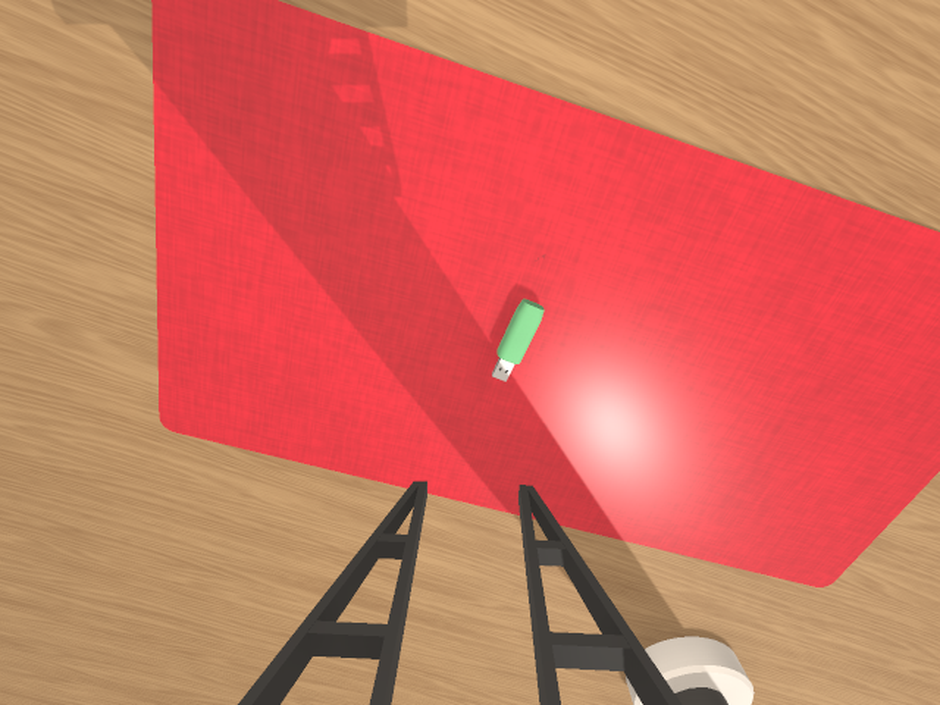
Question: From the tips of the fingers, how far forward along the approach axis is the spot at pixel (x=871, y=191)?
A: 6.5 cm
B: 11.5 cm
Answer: B: 11.5 cm

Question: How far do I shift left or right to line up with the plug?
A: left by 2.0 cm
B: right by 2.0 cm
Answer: B: right by 2.0 cm

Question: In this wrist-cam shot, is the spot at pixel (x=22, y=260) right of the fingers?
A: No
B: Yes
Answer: A: No

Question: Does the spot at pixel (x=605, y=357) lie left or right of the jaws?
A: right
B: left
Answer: A: right

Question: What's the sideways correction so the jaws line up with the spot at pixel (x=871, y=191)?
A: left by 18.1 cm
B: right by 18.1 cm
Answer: B: right by 18.1 cm

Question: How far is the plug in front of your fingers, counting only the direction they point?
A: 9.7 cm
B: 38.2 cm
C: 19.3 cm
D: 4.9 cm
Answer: A: 9.7 cm

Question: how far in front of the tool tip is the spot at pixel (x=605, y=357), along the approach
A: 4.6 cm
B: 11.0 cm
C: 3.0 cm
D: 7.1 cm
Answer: B: 11.0 cm

